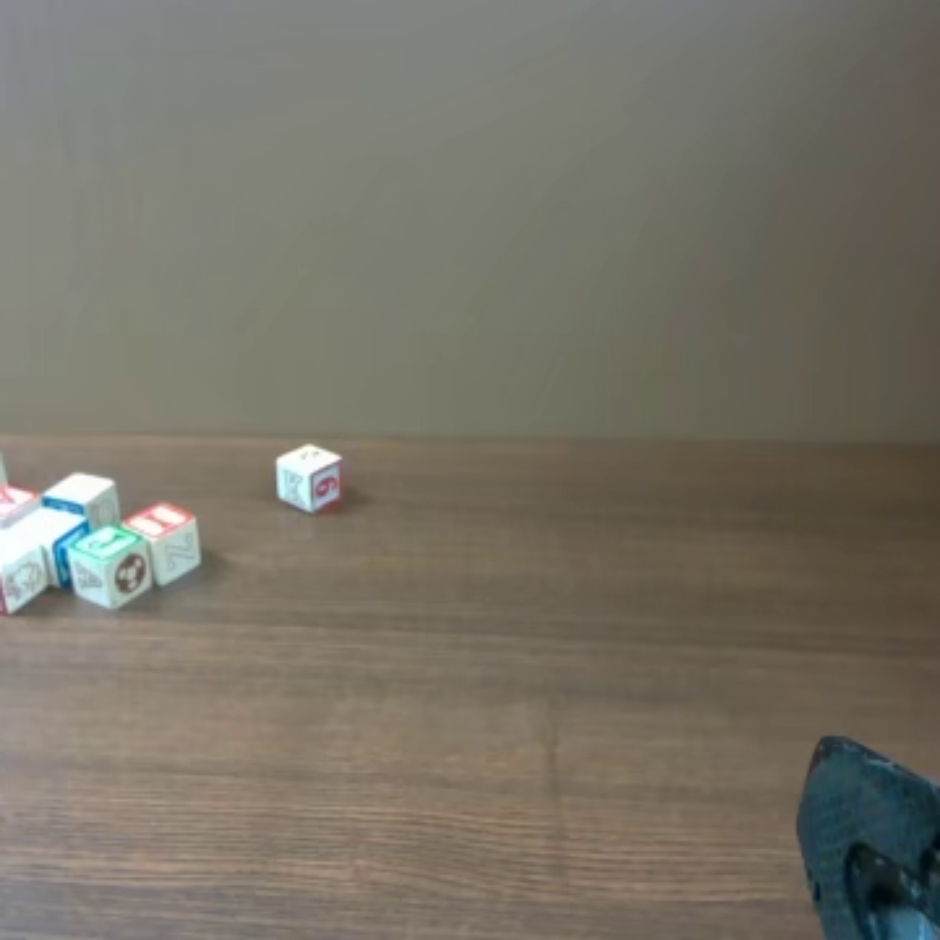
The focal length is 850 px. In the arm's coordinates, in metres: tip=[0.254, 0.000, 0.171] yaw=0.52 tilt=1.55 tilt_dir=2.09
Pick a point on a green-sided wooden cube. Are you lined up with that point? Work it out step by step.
Green-sided wooden cube: pixel (108, 552)
Spot straight below the gripper: below the picture
Error right in the picture ~ -0.144 m
Error up in the picture ~ 0.297 m
Picture right, in the arm's axes = (cos(yaw), sin(yaw)) = (cos(0.52), sin(0.52)) = (0.868, 0.497)
Picture up, in the arm's axes = (-sin(yaw), cos(yaw)) = (-0.497, 0.868)
Move = error right * picture right + error up * picture up = -0.144 * (0.868, 0.497) + 0.297 * (-0.497, 0.868) = (-0.273, 0.186) m
New position = tip + move = (0.254, 0.000) + (-0.273, 0.186) = (-0.019, 0.186) m
Distance to move = sqrt((-0.273)**2 + 0.186**2) = 0.330 m
Lined up (within 0.02 m)? 0.330 >= 0.02, so no
